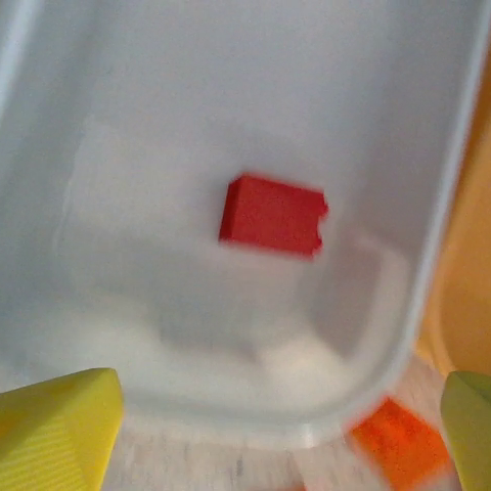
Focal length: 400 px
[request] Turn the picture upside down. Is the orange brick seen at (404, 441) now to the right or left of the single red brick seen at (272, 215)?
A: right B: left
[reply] B
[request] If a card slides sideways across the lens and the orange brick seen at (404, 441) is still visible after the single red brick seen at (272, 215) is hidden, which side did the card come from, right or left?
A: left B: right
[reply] A
